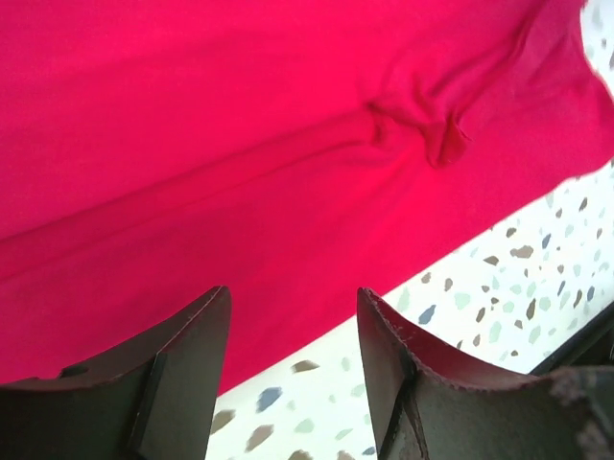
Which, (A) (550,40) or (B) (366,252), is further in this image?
(A) (550,40)

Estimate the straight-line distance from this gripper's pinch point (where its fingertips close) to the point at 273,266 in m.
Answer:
0.079

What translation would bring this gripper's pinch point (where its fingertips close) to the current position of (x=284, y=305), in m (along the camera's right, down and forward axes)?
(-0.010, 0.020, 0.084)

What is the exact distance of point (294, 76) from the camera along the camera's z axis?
0.214 metres

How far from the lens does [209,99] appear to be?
0.645 ft

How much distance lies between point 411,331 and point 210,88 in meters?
0.162

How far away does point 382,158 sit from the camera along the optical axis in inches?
9.79

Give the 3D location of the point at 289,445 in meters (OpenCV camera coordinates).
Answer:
(-0.016, 0.144, 0.252)

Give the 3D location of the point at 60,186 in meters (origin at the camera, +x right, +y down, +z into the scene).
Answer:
(-0.119, -0.022, 0.174)

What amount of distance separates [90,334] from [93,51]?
0.454 ft

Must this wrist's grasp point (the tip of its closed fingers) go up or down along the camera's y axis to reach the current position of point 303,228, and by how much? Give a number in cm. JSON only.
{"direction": "up", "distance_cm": 2.7}

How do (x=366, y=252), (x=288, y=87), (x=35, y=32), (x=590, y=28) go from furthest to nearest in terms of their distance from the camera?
(x=590, y=28), (x=366, y=252), (x=288, y=87), (x=35, y=32)

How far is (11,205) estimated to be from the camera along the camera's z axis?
0.549ft

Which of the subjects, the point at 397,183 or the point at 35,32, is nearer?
the point at 35,32

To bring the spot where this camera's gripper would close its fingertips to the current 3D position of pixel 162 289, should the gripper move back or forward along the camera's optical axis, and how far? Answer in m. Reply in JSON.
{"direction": "forward", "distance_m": 0.052}

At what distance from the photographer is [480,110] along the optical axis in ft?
0.899

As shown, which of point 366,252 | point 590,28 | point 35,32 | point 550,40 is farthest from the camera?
point 590,28

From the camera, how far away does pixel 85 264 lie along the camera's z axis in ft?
0.603

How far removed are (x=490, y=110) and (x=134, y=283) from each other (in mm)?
271

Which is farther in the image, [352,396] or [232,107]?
[352,396]

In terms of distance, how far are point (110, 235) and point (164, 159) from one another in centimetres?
4.7

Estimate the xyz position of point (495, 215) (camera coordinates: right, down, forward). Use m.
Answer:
(0.149, -0.015, 0.304)

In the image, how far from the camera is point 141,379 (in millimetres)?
69

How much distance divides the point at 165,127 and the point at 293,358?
15.9 cm

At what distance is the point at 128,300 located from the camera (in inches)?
7.64

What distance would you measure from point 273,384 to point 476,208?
0.201 metres

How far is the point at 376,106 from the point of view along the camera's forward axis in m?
0.240
